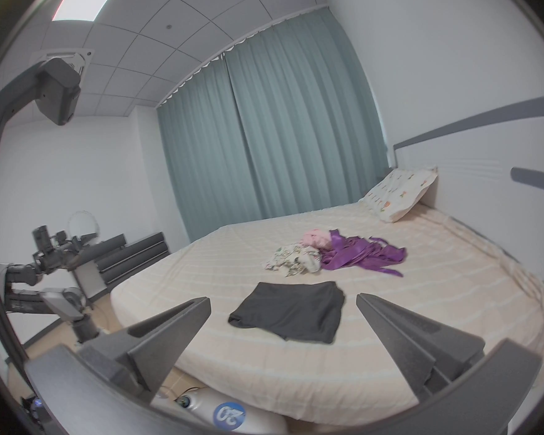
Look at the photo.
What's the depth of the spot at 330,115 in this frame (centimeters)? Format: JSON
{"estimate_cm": 151.2}
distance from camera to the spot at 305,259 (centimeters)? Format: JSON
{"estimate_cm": 55.9}
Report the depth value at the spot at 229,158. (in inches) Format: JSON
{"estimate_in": 83.1}
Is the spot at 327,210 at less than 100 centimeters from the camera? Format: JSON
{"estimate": false}
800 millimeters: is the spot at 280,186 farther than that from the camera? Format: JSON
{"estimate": true}
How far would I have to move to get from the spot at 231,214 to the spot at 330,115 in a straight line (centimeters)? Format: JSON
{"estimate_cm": 183.5}
